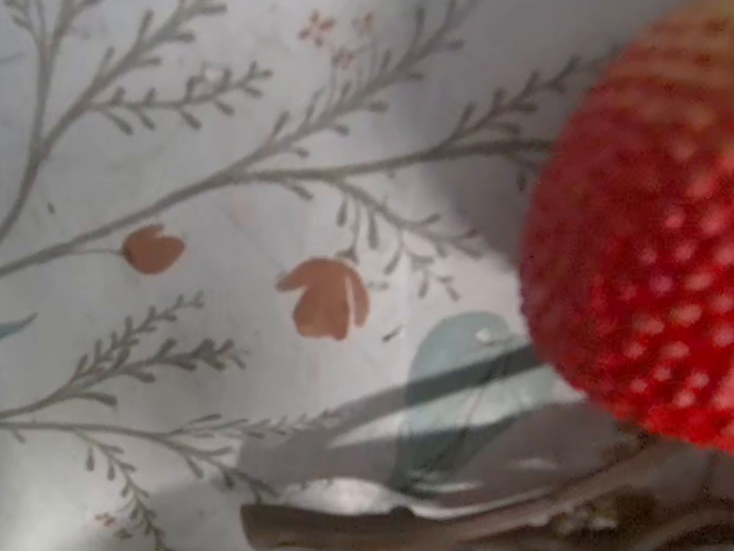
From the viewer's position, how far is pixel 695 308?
0.062m

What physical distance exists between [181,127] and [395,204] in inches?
1.13

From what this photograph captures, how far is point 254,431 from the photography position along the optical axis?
0.322 feet

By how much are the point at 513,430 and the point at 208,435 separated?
4.5 cm

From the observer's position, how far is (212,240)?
0.294ft

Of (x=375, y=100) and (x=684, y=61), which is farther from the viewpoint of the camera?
(x=375, y=100)

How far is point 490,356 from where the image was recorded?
9.9 cm

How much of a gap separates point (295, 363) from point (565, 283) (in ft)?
0.133

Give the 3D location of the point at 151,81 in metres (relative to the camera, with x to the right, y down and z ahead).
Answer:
(-0.027, -0.022, 0.083)

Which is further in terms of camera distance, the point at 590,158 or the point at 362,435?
the point at 362,435

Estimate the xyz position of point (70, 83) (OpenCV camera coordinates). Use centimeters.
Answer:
(-3.7, -2.2, 8.2)

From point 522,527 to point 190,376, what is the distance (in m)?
0.050

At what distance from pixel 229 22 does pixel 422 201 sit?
0.031 meters

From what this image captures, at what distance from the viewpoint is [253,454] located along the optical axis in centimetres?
9.9

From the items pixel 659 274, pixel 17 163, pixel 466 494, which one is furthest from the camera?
pixel 466 494

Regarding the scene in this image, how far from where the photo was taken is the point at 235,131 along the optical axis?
86 millimetres

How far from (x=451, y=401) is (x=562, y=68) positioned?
0.042 m

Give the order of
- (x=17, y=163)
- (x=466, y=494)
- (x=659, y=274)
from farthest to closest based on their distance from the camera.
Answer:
(x=466, y=494)
(x=17, y=163)
(x=659, y=274)

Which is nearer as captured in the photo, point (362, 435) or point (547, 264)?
point (547, 264)

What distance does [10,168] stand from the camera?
0.083 m

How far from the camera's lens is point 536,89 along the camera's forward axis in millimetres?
90

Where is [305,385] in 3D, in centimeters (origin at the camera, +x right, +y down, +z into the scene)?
(-0.9, 1.5, 9.7)

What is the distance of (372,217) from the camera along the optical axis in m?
0.091
